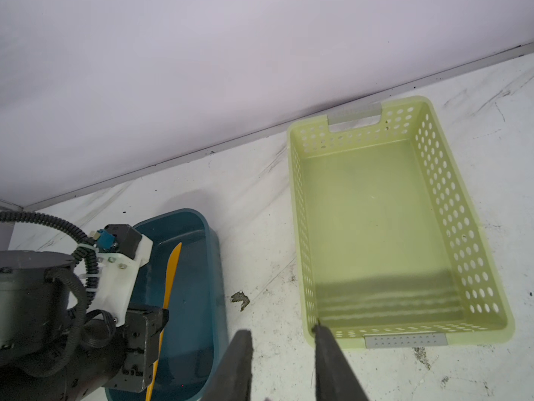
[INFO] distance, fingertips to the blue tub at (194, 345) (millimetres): 354
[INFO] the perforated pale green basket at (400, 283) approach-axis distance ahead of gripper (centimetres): 20
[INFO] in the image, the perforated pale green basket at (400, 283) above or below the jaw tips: above
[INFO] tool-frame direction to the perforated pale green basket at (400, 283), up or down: down
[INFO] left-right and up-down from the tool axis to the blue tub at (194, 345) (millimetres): left: 125 / down: 274
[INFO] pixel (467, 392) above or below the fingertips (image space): below
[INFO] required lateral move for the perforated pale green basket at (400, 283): right
